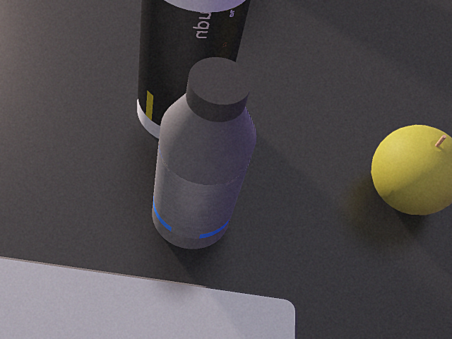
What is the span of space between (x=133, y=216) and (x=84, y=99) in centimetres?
10.4

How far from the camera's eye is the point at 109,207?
370 millimetres

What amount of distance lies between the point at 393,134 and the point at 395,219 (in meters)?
0.061

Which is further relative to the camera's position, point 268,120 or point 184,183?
point 268,120

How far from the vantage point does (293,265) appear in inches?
14.46

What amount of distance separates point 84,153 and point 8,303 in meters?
0.116

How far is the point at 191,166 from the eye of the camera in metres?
0.287

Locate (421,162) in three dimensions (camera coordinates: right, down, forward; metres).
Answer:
(0.124, -0.005, 0.362)

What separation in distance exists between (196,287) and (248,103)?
16.1 cm

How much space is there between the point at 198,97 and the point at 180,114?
0.024 meters

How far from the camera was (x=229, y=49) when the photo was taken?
0.342m

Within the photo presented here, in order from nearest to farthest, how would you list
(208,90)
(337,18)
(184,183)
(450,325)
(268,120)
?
(208,90) → (184,183) → (450,325) → (268,120) → (337,18)

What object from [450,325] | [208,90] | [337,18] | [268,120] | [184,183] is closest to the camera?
[208,90]

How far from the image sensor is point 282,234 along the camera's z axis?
379 millimetres

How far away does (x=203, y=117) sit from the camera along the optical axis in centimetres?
27.1

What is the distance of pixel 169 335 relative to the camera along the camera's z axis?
12.51 inches

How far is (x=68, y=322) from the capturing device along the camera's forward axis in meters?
0.313

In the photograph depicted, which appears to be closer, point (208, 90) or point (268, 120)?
point (208, 90)

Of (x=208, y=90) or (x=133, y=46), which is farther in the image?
(x=133, y=46)

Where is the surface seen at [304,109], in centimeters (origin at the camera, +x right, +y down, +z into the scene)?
(6.1, -4.7, 44.3)

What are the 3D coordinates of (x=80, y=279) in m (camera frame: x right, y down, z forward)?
(-0.084, 0.063, 0.328)

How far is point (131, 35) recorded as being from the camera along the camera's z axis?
0.458 metres

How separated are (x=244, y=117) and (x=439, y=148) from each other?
0.151 m
